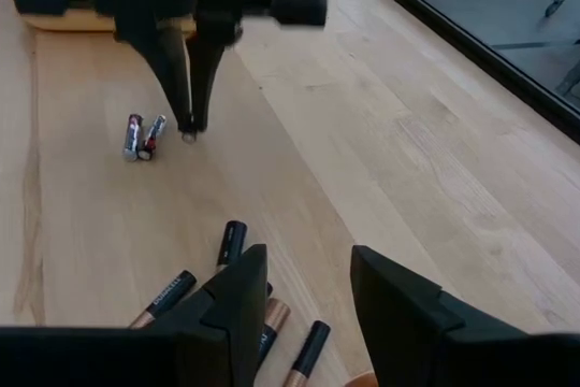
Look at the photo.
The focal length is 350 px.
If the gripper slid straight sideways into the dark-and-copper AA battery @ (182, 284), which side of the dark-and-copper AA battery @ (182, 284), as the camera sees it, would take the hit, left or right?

right

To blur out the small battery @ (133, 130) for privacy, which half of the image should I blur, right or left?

left

